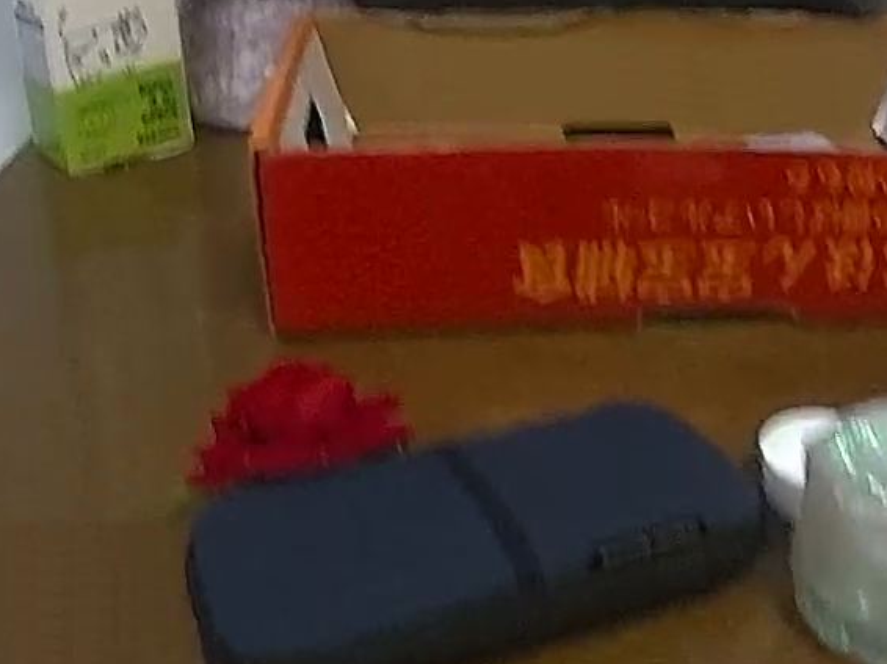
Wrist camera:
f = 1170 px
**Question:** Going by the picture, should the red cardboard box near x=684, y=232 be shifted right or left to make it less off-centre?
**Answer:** left

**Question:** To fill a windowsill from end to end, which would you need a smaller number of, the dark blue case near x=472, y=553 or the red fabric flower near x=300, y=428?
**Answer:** the dark blue case

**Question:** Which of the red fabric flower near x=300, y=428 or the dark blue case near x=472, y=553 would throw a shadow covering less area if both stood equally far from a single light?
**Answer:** the red fabric flower

